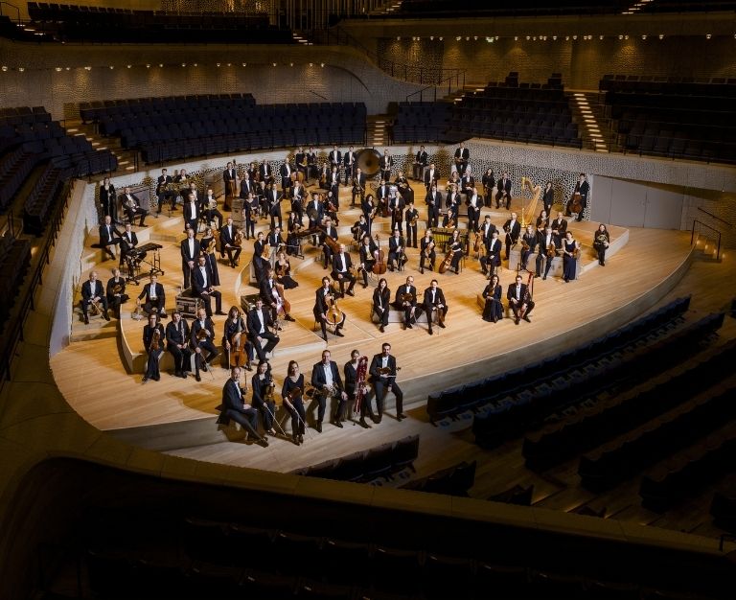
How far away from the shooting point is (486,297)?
13.4 m

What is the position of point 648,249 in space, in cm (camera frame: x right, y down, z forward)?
(646, -116, 1825)

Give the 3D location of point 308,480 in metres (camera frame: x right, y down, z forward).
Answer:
(-0.49, 1.48, 6.51)

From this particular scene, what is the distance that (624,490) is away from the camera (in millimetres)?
8656

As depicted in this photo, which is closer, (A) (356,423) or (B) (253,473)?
(B) (253,473)

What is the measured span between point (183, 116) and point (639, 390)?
1597 cm

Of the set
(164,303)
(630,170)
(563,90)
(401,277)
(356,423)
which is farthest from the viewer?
(563,90)

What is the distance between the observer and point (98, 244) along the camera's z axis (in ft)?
51.8

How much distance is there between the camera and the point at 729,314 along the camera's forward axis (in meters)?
14.6

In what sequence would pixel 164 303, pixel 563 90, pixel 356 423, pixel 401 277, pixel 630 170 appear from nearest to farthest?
pixel 356 423 → pixel 164 303 → pixel 401 277 → pixel 630 170 → pixel 563 90

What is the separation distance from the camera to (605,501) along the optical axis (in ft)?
27.8

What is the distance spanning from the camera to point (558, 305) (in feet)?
47.4

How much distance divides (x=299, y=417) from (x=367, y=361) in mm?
1401

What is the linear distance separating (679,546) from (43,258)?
8.32m

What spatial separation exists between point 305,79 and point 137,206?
38.0ft

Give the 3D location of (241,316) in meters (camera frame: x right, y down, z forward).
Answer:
(-1.81, 0.24, 11.39)

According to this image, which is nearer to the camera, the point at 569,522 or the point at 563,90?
the point at 569,522

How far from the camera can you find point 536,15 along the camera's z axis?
934 inches

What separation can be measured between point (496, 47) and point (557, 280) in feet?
48.8

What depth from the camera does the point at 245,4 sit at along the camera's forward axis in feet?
93.5

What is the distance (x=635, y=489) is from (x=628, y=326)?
487 cm

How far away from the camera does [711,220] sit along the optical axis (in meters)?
19.5
